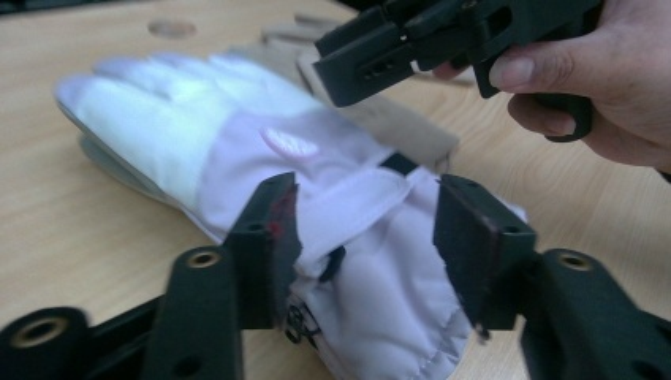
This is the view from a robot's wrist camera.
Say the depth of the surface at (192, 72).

192 millimeters.

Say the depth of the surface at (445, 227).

97 millimeters.

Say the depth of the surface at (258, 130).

161 millimeters.

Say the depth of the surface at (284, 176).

103 millimeters.

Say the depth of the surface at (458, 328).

116 millimeters.

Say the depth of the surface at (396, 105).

313 millimeters.

